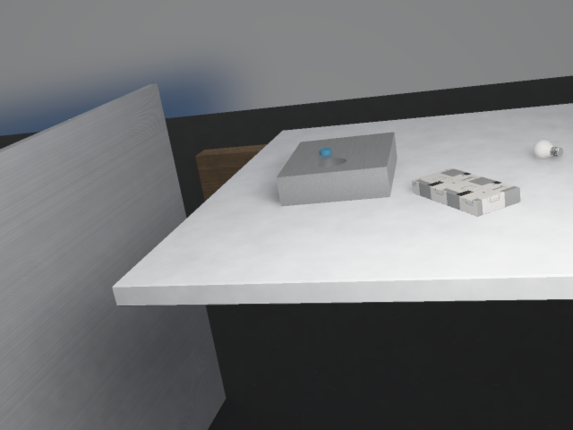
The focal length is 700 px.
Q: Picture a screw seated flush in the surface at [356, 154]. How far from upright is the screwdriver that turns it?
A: 0 degrees.
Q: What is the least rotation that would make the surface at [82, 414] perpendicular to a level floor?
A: 0 degrees.
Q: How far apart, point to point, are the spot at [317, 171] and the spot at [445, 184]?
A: 191 mm.
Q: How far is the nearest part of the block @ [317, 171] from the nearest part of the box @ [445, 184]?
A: 33 mm.
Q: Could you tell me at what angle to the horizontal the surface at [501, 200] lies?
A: 90 degrees.
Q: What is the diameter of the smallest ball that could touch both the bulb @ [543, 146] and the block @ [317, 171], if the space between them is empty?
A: 216 mm.
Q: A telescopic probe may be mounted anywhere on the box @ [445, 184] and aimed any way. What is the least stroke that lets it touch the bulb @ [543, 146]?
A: 139 mm.
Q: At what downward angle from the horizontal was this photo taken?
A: 19 degrees.
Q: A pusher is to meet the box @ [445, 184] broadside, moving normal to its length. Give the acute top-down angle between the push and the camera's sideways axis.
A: 22 degrees.
